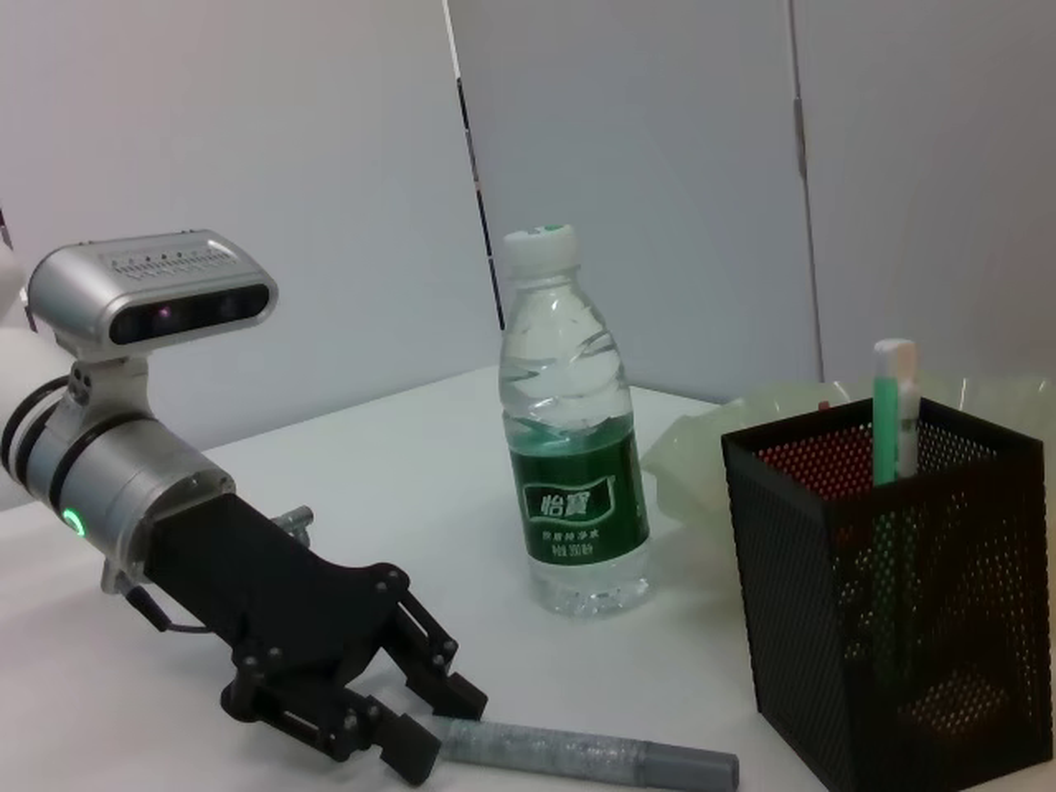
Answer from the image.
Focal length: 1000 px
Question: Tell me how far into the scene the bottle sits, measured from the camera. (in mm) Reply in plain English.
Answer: I'd say 440 millimetres.

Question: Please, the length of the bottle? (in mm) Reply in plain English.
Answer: I'd put the bottle at 181 millimetres.

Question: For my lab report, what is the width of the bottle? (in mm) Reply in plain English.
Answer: The bottle: about 58 millimetres.

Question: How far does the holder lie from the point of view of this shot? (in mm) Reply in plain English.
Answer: Around 301 millimetres.

